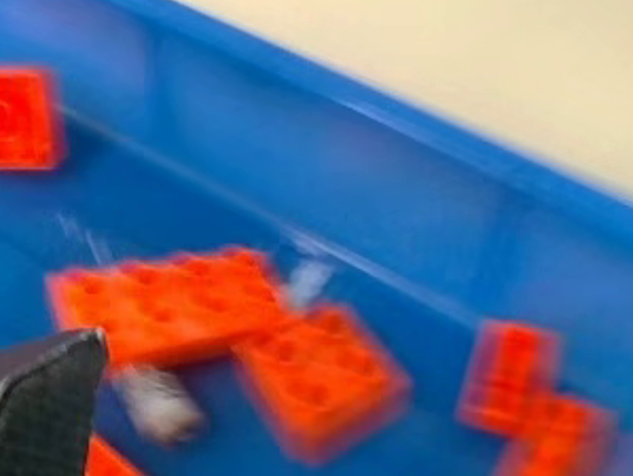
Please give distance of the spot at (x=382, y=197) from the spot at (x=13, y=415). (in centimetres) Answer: 17.2 cm.
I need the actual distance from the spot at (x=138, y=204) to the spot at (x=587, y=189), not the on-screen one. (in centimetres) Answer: 13.7 cm.
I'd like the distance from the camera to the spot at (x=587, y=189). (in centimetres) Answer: 20.4 cm.
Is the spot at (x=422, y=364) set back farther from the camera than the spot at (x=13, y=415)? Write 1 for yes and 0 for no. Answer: 1
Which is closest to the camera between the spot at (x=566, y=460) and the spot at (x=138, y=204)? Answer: The spot at (x=566, y=460).
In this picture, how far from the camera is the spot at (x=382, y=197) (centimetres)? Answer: 23.6 cm.
